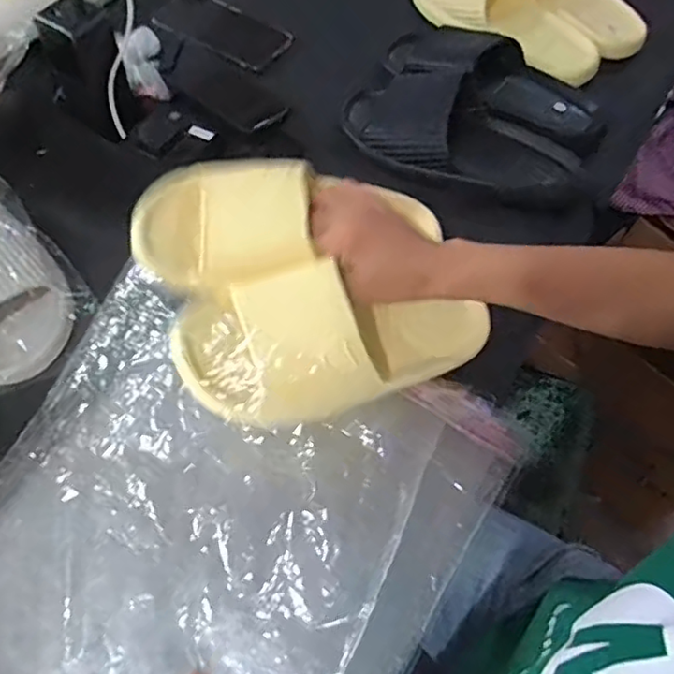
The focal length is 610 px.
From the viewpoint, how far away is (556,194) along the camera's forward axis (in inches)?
25.13

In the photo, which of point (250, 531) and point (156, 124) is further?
point (156, 124)

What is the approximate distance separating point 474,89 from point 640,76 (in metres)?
0.260

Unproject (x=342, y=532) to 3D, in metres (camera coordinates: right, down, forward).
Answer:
(0.004, 0.142, 0.443)

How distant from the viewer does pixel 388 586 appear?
42.9 cm

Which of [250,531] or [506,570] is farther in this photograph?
[506,570]

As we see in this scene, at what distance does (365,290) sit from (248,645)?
0.258 metres

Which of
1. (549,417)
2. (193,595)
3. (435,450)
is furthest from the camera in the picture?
(549,417)

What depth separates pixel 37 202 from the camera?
0.620 meters

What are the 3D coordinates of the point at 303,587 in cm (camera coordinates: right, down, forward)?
(-2.3, 17.6, 42.7)

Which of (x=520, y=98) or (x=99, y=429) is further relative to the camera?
(x=520, y=98)

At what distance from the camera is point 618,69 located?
0.757m

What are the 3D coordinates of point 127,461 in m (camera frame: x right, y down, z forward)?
(-0.157, 0.094, 0.455)

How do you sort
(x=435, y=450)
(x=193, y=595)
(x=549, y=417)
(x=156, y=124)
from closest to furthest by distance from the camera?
1. (x=193, y=595)
2. (x=435, y=450)
3. (x=156, y=124)
4. (x=549, y=417)

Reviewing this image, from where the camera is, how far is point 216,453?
0.465m

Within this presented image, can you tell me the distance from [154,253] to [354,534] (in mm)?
251

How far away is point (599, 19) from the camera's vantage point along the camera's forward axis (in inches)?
30.04

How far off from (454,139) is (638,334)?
0.289 m

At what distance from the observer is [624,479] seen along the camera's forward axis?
3.784 feet

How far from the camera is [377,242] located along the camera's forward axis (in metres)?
0.437

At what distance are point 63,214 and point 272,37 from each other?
0.342 meters

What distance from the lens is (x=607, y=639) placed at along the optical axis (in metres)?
0.297

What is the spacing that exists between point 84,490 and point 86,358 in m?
0.101
